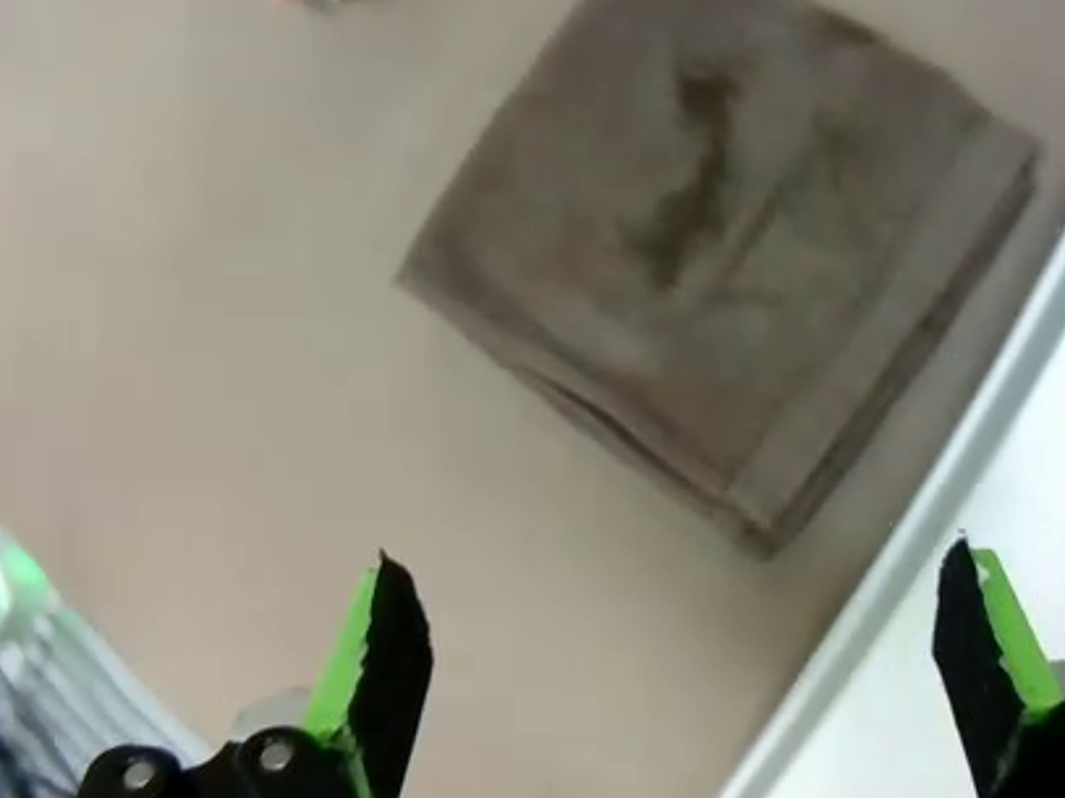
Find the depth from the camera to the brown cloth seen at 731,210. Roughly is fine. 0.32 m or so.
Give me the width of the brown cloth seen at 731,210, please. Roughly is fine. Looks like 0.17 m.
